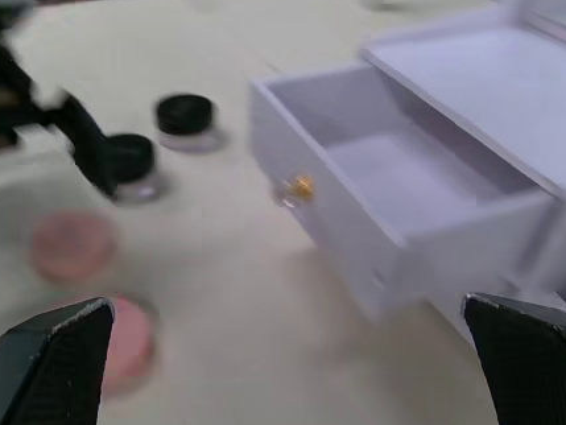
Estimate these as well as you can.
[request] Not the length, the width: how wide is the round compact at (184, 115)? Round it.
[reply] Looks like 5cm.
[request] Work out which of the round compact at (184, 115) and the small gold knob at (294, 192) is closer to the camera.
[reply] Going with the small gold knob.
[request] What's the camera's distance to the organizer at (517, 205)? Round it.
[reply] It's 22cm away.
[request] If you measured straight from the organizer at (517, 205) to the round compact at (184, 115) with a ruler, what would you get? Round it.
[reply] I get 29cm.
